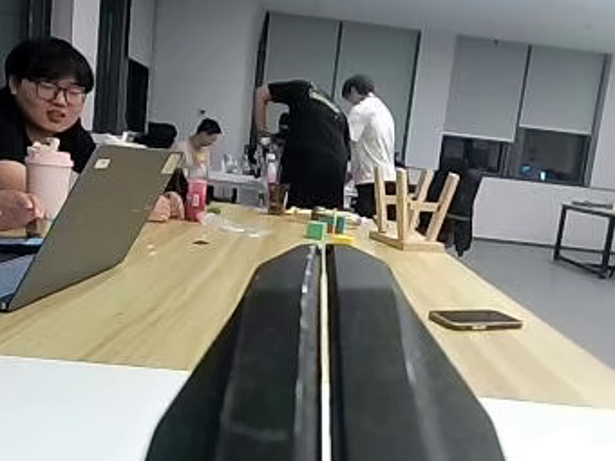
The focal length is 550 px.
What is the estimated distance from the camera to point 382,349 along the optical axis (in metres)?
0.066

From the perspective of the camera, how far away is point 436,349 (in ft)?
0.222

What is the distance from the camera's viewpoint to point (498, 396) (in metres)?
0.581

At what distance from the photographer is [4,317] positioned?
0.649 metres

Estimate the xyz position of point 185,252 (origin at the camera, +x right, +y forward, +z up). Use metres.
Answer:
(-0.272, 1.222, -0.049)

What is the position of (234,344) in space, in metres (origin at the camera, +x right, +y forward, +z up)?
(-0.009, 0.068, -0.014)

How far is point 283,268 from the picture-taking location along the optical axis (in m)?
0.085

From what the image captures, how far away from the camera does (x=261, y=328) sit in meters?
0.069

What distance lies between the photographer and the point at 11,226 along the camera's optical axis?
1021mm

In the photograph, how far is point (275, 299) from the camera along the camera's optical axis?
75 millimetres

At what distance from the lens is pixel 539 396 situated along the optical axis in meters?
0.610
